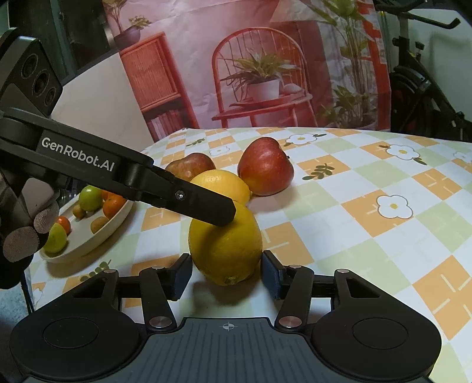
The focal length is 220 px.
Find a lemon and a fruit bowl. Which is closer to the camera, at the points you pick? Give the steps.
Lemon: pixel (227, 253), depth ~ 12.3 cm
Fruit bowl: pixel (81, 228), depth ~ 31.3 cm
Comparison: 12.3 < 31.3
Closer to the camera: lemon
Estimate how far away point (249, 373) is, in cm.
3.9
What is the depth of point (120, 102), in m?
1.05
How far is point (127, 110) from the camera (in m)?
1.08
